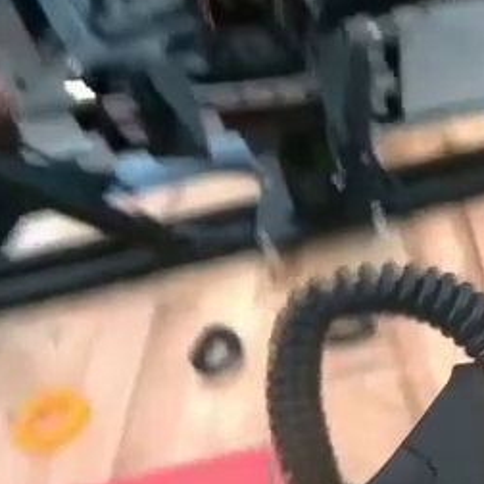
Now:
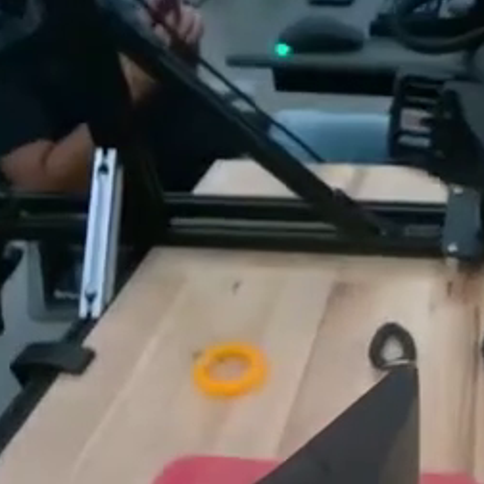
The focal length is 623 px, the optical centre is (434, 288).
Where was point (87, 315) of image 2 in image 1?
out of view
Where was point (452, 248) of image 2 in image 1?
[264, 236]
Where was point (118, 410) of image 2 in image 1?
out of view
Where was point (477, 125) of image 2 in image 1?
[172, 96]
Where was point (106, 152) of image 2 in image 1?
out of view
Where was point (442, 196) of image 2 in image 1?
[256, 191]
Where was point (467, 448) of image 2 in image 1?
hidden
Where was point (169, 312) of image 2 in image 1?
out of view
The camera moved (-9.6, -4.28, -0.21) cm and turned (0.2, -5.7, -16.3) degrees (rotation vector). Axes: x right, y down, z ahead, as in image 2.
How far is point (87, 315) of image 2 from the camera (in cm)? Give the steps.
In image 1: out of view, so can't triangulate
Depth by eye ≈ 55.0 cm
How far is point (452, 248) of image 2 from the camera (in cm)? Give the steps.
In image 1: (264, 236)
Lens distortion: small
With the camera's turn undone = (264, 236) rotated by (-0.2, 5.7, 16.3) degrees = (349, 203)
Parallax in x = 349 - 452 = -103 px
Pixels from centre = 349 - 434 = -85 px
Depth = (focal length · move right - pixels from centre · move ahead) / parallax = (623 · (-9.6) - (-85) · (-0.21)) / (-103) = (-5980.8 - 17.85) / (-103) = -5998.65 / (-103) = 58.2 cm
